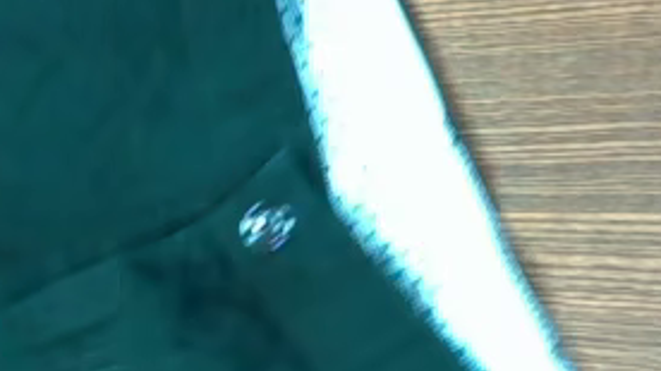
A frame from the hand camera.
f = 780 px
- Could you estimate how far point 286,171 is from the camera?
A) 25.7 cm B) 12.7 cm
- A
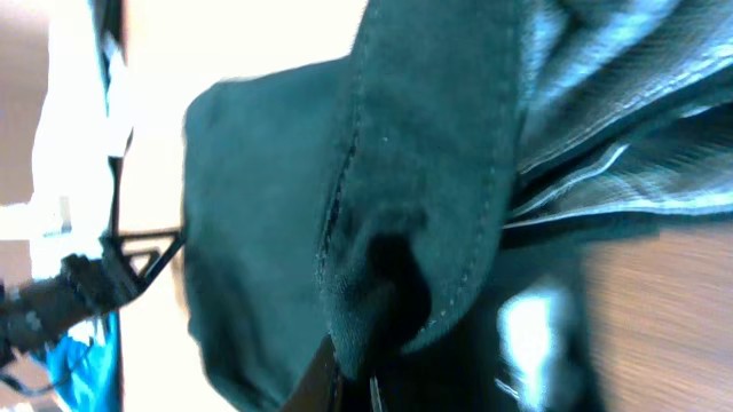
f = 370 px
- Could you estimate how far point 136,197 is from the camera?
A) 24.6 cm B) 11.5 cm C) 52.7 cm D) 5.4 cm
- C
